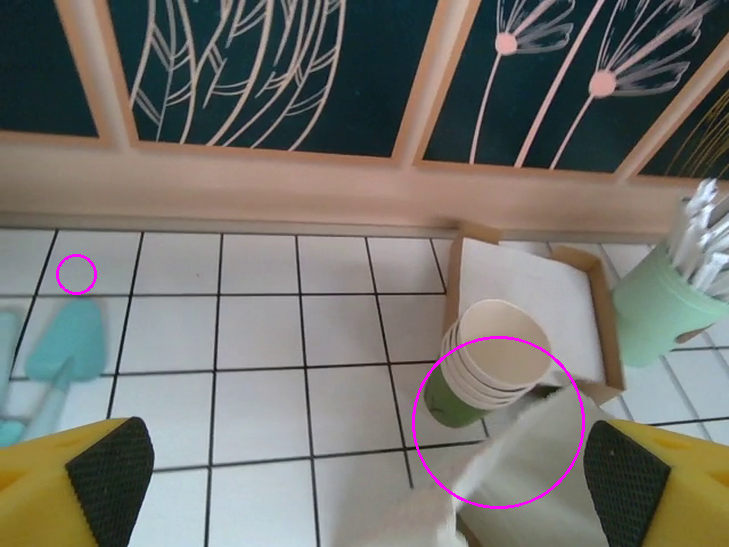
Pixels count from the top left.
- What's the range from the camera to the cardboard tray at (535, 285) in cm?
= 61.7
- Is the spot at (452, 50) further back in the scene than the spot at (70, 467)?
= yep
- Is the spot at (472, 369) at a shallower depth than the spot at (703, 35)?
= yep
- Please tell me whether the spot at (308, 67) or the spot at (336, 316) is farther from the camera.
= spot at (336, 316)
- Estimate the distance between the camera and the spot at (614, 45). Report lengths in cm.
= 50.5
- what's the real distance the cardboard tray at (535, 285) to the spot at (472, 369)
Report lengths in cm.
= 28.1
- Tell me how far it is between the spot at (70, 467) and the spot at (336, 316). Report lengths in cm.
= 49.5
